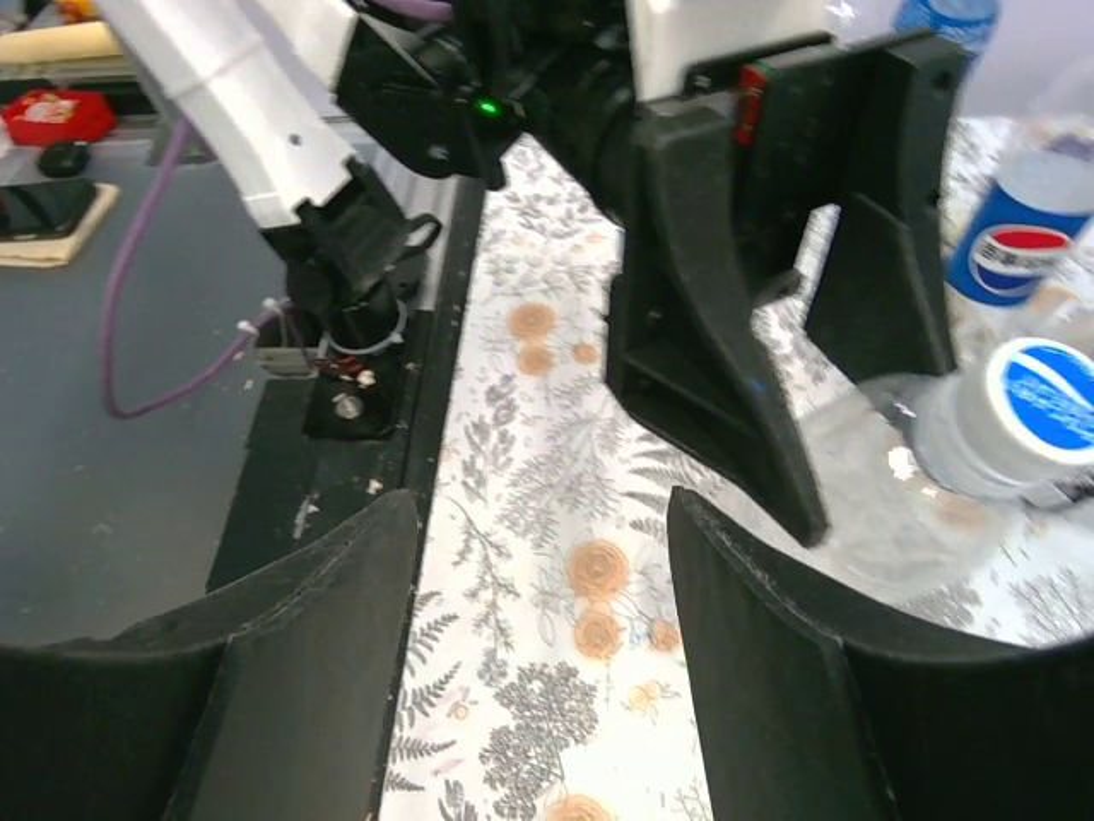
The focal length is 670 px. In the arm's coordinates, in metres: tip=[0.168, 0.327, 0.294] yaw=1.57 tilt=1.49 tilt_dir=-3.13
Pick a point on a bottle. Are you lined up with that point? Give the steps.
Bottle: pixel (925, 460)
Where the gripper would land if lowered vertically: (577, 737)
Offset right in the picture ≈ 0.091 m
Offset up in the picture ≈ 0.014 m
Picture right, in the arm's axes = (cos(yaw), sin(yaw)) = (cos(1.57), sin(1.57)) = (0.001, 1.000)
Picture up, in the arm's axes = (-sin(yaw), cos(yaw)) = (-1.000, 0.001)
Move = offset right × picture right + offset up × picture up = 0.091 × (0.001, 1.000) + 0.014 × (-1.000, 0.001) = (-0.014, 0.091) m
Target = tip + move = (0.168, 0.327) + (-0.014, 0.091) = (0.154, 0.418) m
Distance to move = √((-0.014)² + 0.091²) = 0.092 m
Lined up (within 0.02 m)? 0.092 ≥ 0.02, so no
